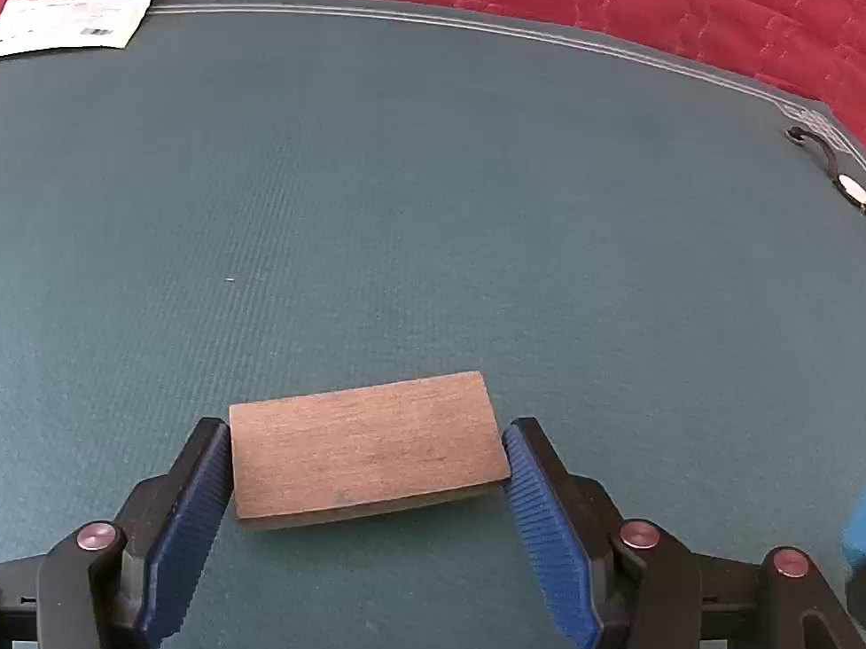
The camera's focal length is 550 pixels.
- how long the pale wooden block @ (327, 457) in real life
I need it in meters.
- About 0.057 metres, I think.
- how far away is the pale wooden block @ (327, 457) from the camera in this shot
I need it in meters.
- About 0.110 metres from the camera.
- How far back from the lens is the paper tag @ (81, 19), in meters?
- About 0.304 metres.
